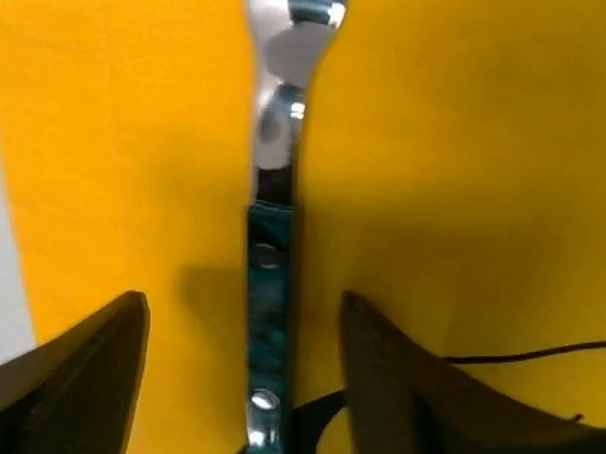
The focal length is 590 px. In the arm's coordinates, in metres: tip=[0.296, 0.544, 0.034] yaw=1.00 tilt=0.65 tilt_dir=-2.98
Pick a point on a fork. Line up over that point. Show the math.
Fork: pixel (275, 250)
Spot straight below the gripper: (246, 305)
Offset right in the image ≈ 0.009 m
Offset up in the image ≈ 0.018 m
Image right, in the arm's axes = (cos(yaw), sin(yaw)) = (cos(1.00), sin(1.00)) = (0.540, 0.841)
Image up, in the arm's axes = (-sin(yaw), cos(yaw)) = (-0.841, 0.540)
Move = offset right × image right + offset up × image up = 0.009 × (0.540, 0.841) + 0.018 × (-0.841, 0.540) = (-0.010, 0.017) m
Goal = tip + move = (0.296, 0.544) + (-0.010, 0.017) = (0.286, 0.561) m
Distance to move = √((-0.010)² + 0.017²) = 0.01972 m
Lined up before moving (within 0.02 m)? 0.01972 < 0.02, so yes
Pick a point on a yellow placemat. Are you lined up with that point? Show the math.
Yellow placemat: pixel (509, 99)
Spot straight below the gripper: (246, 305)
Offset right in the image ≈ 0.054 m
Offset up in the image ≈ 0.056 m
Image right, in the arm's axes = (cos(yaw), sin(yaw)) = (cos(1.00), sin(1.00)) = (0.540, 0.841)
Image up, in the arm's axes = (-sin(yaw), cos(yaw)) = (-0.841, 0.540)
Move = offset right × image right + offset up × image up = 0.054 × (0.540, 0.841) + 0.056 × (-0.841, 0.540) = (-0.018, 0.076) m
Goal = tip + move = (0.296, 0.544) + (-0.018, 0.076) = (0.278, 0.620) m
Distance to move = √((-0.018)² + 0.076²) = 0.078 m
Lined up (within 0.02 m)? 0.078 ≥ 0.02, so no
